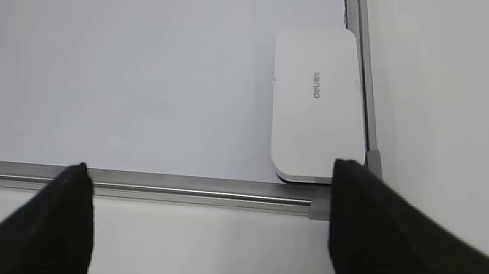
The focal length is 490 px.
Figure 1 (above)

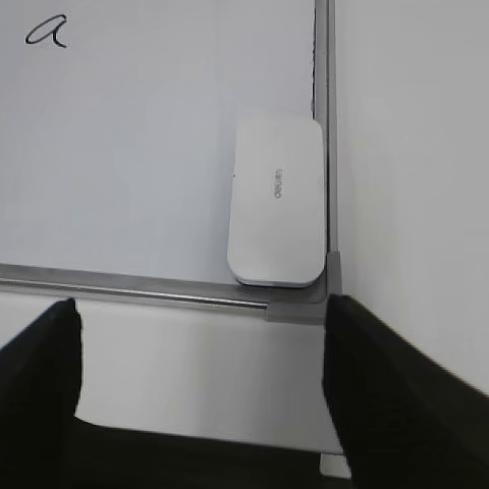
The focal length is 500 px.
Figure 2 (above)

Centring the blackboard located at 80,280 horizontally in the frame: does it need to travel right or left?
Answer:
Right
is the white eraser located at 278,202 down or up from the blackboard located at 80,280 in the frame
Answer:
Up
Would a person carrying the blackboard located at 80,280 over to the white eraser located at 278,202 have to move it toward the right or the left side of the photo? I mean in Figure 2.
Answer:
Right
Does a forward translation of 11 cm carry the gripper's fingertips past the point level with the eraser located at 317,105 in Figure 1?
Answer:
Nope
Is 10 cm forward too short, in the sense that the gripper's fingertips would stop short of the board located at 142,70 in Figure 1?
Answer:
Yep
